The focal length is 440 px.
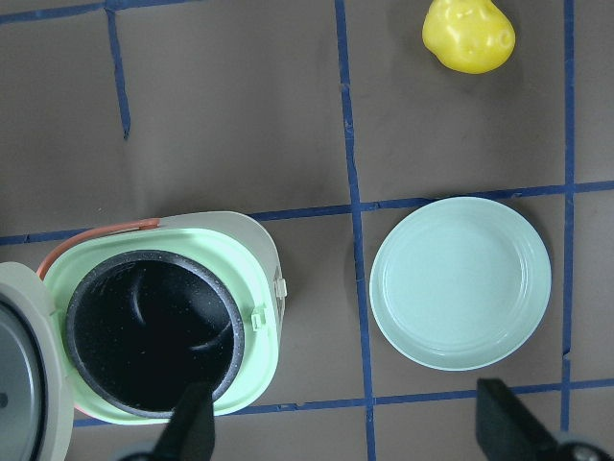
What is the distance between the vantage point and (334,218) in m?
0.51

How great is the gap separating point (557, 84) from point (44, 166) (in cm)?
57.3

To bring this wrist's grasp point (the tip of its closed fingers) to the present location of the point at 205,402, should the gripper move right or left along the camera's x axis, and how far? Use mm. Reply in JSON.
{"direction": "left", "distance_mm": 44}

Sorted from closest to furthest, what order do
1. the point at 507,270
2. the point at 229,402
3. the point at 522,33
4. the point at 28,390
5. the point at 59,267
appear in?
1. the point at 28,390
2. the point at 59,267
3. the point at 229,402
4. the point at 522,33
5. the point at 507,270

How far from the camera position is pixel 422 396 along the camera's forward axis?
543mm

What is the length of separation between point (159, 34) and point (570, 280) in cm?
53.6

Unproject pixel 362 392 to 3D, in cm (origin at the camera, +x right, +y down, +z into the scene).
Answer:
(6.1, 20.2, 54.4)

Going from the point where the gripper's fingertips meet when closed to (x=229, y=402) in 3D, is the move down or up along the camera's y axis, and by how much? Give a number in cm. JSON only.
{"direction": "down", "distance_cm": 8.6}

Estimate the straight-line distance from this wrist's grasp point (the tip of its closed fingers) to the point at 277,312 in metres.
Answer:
0.24

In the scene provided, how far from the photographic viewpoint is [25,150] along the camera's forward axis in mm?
497

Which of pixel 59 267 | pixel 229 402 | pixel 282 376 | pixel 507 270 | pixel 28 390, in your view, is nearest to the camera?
pixel 28 390

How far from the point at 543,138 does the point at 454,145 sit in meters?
0.10

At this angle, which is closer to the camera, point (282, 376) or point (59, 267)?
point (59, 267)

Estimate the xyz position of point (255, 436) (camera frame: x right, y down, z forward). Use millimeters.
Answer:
(-72, 263, 557)

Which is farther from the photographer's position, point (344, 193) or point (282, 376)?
point (282, 376)

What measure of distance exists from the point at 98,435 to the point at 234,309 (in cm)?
36.9

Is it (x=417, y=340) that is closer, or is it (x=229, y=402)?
(x=229, y=402)

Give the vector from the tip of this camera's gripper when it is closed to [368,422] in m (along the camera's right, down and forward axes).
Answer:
(0.059, 0.182, 0.391)

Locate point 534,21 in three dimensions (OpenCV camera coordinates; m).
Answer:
(0.233, -0.216, 0.463)

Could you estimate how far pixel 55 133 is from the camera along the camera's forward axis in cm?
49.3

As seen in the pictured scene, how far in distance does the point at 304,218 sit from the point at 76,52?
30.6 cm

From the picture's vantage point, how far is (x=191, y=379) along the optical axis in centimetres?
40.1

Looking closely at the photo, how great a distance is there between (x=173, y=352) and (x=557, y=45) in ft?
1.69

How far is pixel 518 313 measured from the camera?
1.679ft

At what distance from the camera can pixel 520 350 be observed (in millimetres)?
530

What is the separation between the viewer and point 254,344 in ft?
1.16

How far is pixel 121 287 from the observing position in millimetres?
416
